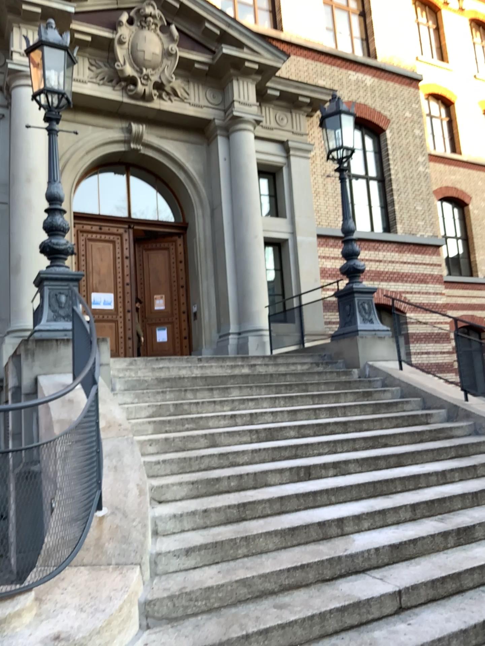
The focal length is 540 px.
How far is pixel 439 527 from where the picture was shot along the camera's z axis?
384cm

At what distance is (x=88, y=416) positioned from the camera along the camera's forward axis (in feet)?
11.0

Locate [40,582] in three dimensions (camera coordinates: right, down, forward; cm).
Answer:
(-103, 137, 275)

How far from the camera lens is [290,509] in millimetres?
3945

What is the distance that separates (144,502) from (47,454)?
98 centimetres

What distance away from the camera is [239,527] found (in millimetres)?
3533

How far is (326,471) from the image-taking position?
14.9 feet

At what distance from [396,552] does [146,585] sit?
169 centimetres

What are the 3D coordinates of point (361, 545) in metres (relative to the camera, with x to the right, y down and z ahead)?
(0.79, 1.51, 3.54)

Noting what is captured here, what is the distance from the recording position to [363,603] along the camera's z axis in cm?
306

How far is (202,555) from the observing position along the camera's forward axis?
10.9ft

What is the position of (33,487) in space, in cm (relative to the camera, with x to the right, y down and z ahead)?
(-104, 85, 267)

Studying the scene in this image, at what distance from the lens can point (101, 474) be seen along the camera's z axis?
371 centimetres

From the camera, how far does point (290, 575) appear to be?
3.19m
